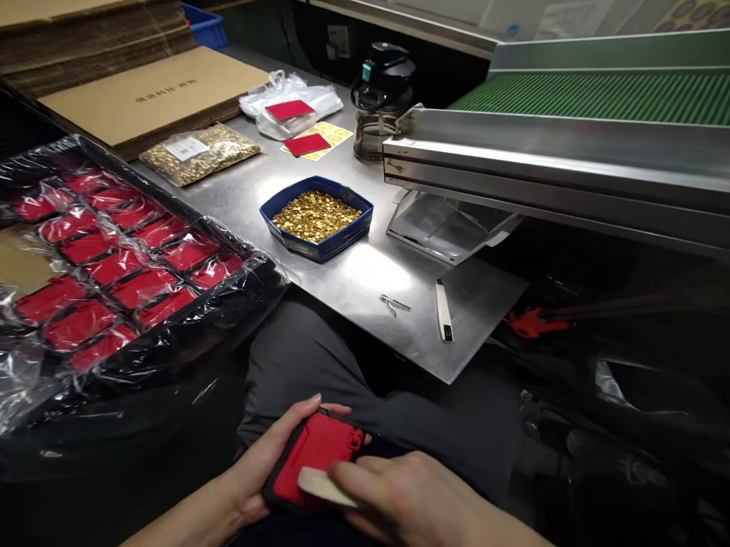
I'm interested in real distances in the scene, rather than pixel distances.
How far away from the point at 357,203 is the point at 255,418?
485 millimetres

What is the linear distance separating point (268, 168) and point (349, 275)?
0.402m

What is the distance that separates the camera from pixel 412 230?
0.471 m

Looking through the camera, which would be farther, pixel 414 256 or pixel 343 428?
pixel 414 256

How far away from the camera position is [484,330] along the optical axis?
0.416 meters

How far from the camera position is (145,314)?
348 millimetres

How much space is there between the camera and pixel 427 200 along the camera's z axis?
0.508 metres

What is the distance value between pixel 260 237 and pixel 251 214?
0.078 m

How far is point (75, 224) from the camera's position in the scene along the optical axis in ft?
1.321

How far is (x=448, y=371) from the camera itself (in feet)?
1.245

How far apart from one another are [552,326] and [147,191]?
32.99 inches

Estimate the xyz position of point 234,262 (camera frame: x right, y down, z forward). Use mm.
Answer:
(-224, -25, 388)

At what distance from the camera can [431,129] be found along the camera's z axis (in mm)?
332

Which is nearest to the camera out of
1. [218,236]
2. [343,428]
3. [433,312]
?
[343,428]

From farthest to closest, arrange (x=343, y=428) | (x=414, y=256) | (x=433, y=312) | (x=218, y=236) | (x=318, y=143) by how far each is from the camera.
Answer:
(x=318, y=143), (x=414, y=256), (x=433, y=312), (x=218, y=236), (x=343, y=428)

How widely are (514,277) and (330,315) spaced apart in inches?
14.53

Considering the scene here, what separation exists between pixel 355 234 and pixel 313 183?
0.483 ft

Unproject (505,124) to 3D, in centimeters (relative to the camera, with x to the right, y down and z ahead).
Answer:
(17.7, -24.9, 31.0)

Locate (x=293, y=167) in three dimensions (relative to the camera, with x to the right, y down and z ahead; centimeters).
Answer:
(-16.9, -33.2, 54.6)

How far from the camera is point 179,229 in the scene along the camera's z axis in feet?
1.362

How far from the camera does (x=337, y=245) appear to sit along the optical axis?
0.416 m

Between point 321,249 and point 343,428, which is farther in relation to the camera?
point 321,249

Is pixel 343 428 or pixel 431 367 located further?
pixel 431 367
